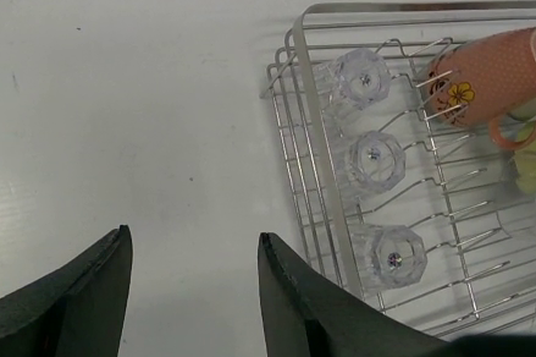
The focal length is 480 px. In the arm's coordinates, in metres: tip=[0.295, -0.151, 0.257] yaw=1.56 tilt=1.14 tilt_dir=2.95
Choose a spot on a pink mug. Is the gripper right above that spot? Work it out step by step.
Pink mug: at (485, 77)
Spot straight below the gripper: (92, 270)
Offset right in the image ≈ 0.327 m
Offset up in the image ≈ 0.181 m
Image right, in the arm's axes = (cos(yaw), sin(yaw)) = (cos(1.56), sin(1.56)) = (0.011, 1.000)
Image up, in the arm's axes = (-sin(yaw), cos(yaw)) = (-1.000, 0.011)
Move = offset right · image right + offset up · image up = 0.327 · (0.011, 1.000) + 0.181 · (-1.000, 0.011) = (-0.177, 0.329) m
Target = tip + move = (0.295, -0.151) + (-0.177, 0.329) = (0.118, 0.178) m
Length of the move = √((-0.177)² + 0.329²) = 0.374 m
Lined up (within 0.02 m)? 0.374 ≥ 0.02, so no
